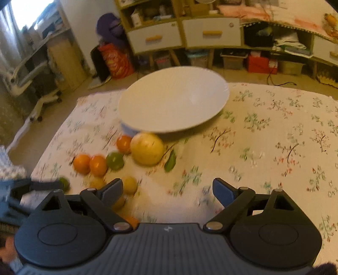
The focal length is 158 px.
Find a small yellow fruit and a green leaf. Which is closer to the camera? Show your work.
Small yellow fruit: at (130, 185), depth ≈ 20.3 cm
Green leaf: at (170, 161), depth ≈ 23.1 cm
Compare the depths: 20.3 < 23.1
Answer: small yellow fruit
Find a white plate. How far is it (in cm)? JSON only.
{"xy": [173, 106], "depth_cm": 30.9}
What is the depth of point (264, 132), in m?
0.218
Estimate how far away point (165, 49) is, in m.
0.957
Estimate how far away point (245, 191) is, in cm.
8.6
